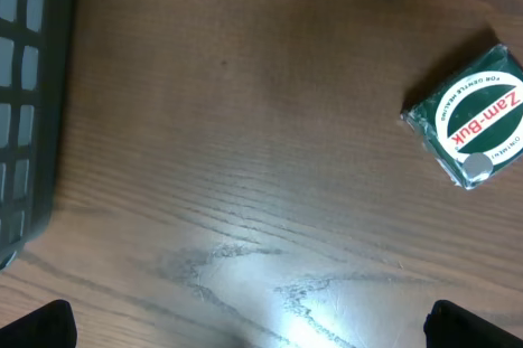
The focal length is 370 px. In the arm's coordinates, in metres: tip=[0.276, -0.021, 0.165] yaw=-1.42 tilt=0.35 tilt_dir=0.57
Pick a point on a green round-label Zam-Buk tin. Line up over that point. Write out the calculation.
Green round-label Zam-Buk tin: at (486, 116)
Where the gripper would land: (280, 207)
Error right in the image ≈ 0.123 m
Error up in the image ≈ 0.064 m
Image right, in the arm's axes = (cos(yaw), sin(yaw)) = (cos(-1.42), sin(-1.42)) = (0.150, -0.989)
Image up, in the arm's axes = (-sin(yaw), cos(yaw)) = (0.989, 0.150)
Move = error right × image right + error up × image up = 0.123 × (0.150, -0.989) + 0.064 × (0.989, 0.150) = (0.082, -0.112) m
Target = tip + move = (0.276, -0.021) + (0.082, -0.112) = (0.358, -0.133) m
Length of the move = √(0.082² + (-0.112)²) = 0.139 m
Lined up already (within 0.02 m)? 0.139 ≥ 0.02, so no
